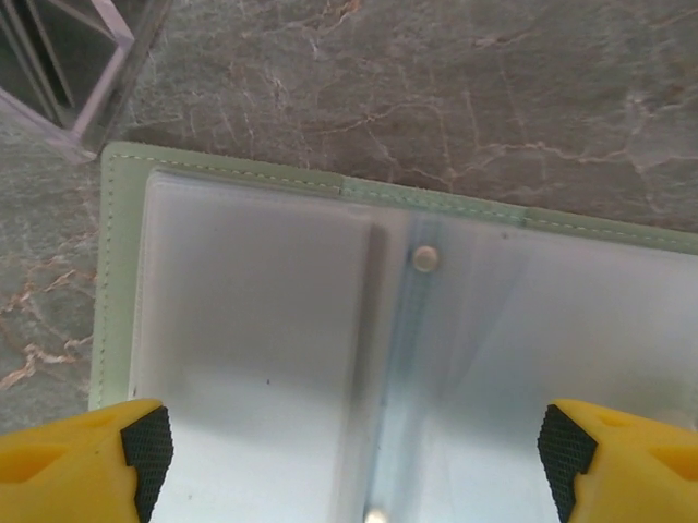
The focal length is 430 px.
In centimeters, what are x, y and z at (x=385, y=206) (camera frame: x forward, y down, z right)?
(10.3, -1.2, 0.8)

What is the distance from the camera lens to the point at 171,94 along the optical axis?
104 millimetres

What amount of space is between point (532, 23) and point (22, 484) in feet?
0.411

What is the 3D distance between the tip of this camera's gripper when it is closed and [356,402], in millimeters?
9

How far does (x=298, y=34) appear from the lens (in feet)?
0.325

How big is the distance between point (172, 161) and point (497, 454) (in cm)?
10.8

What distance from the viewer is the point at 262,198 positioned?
105 millimetres

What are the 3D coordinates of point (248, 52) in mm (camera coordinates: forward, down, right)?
(101, -49, -25)

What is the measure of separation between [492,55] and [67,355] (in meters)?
0.136

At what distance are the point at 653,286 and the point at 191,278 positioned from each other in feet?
0.371

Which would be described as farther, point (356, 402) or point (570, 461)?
point (356, 402)

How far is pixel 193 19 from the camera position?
0.100 metres

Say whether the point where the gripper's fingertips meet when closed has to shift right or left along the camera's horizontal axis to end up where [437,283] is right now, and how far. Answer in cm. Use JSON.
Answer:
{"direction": "right", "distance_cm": 1.9}

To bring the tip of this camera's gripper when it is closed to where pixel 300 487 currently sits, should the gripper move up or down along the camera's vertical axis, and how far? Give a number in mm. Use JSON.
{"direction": "down", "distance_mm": 23}

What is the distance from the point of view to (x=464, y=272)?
9.9cm

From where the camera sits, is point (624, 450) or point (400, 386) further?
point (400, 386)

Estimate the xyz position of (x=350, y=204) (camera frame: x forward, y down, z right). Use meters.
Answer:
(0.104, -0.013, -0.001)

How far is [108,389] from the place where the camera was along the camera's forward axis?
0.119 metres

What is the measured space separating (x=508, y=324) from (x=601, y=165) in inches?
1.69

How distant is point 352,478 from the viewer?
0.106m

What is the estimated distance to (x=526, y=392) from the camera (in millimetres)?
101

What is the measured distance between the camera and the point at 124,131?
0.106 m

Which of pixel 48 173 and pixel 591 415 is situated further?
pixel 48 173

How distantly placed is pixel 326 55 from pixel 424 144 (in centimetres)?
3.1

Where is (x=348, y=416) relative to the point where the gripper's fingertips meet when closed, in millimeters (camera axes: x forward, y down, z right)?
(10, 3, -2)
